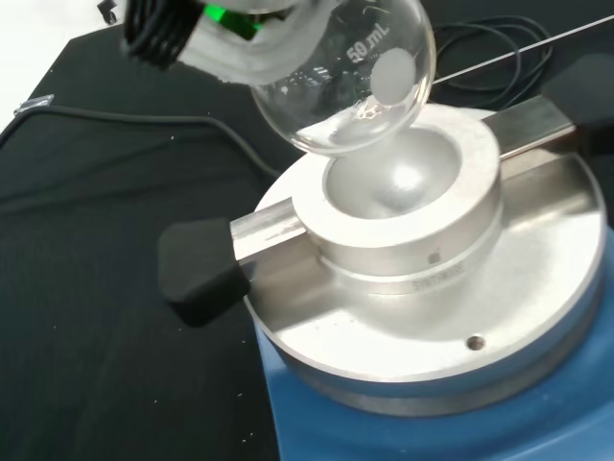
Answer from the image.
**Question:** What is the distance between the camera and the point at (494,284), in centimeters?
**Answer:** about 20.5 centimeters

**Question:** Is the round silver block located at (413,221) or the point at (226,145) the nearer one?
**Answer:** the round silver block located at (413,221)

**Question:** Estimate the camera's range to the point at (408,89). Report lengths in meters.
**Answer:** about 0.182 meters

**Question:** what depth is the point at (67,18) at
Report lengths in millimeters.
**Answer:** about 2508 millimeters

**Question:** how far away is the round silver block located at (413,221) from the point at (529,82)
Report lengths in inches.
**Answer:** about 11.3 inches

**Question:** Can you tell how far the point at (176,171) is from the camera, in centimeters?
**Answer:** about 48.6 centimeters

